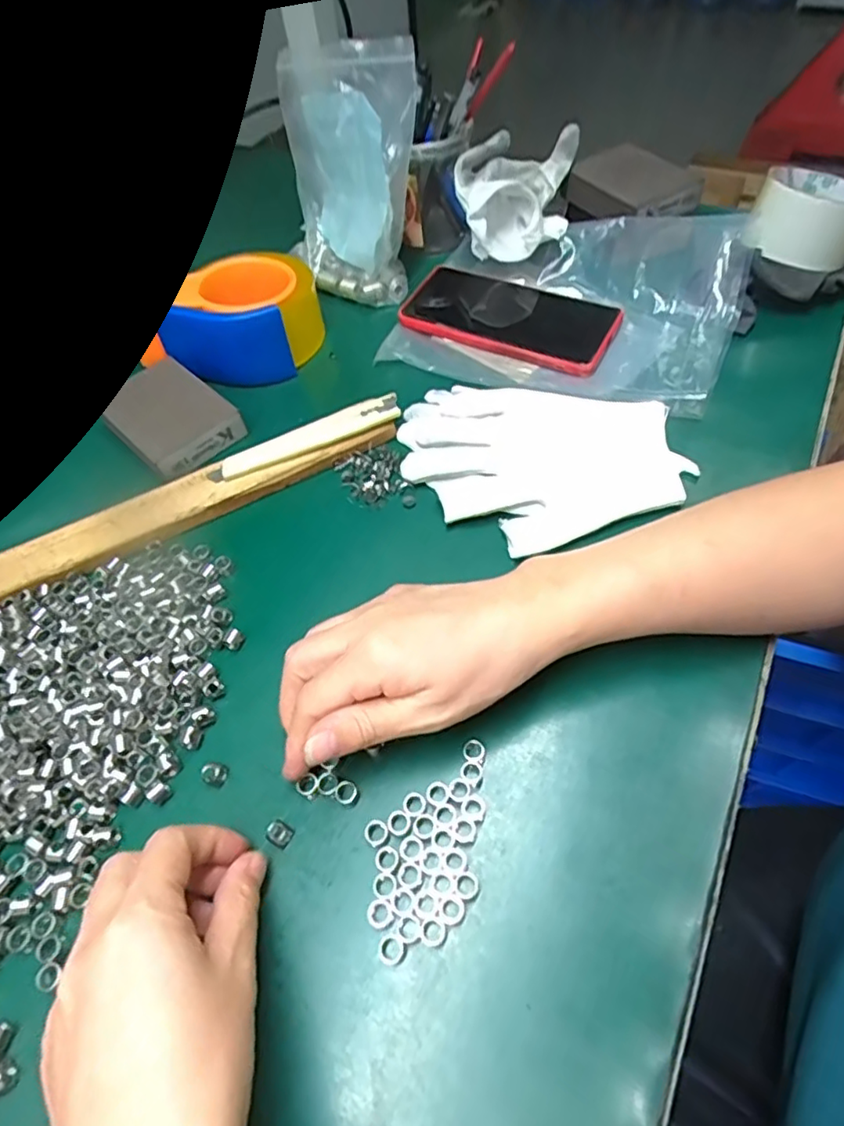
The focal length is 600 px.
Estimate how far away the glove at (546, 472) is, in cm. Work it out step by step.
Edges: (400, 464), (699, 475)
Real size ~ 19.1 cm
Size in the image = sqrt((699 - 400)**2 + (475 - 464)**2) = 299 px
Distance from the camera = focal length * real size / size in the image = 600 * 19.1 / 299 = 38.3 cm
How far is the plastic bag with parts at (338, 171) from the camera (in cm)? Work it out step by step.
Edges: (346, 39), (373, 307)
Real size ~ 22.3 cm
Size in the image = sqrt((373 - 346)**2 + (307 - 39)**2) = 269 px
Distance from the camera = focal length * real size / size in the image = 600 * 22.3 / 269 = 49.7 cm
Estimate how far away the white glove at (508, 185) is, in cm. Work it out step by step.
Edges: (505, 129), (505, 263)
Real size ~ 11.6 cm
Size in the image = 263 - 129 = 134 px
Distance from the camera = focal length * real size / size in the image = 600 * 11.6 / 134 = 51.9 cm
